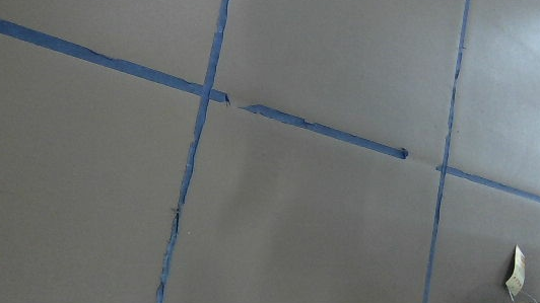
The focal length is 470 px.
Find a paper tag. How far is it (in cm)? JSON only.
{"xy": [514, 284], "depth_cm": 74.4}
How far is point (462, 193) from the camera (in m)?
0.676
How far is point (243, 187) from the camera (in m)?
0.455
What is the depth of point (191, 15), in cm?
42.4
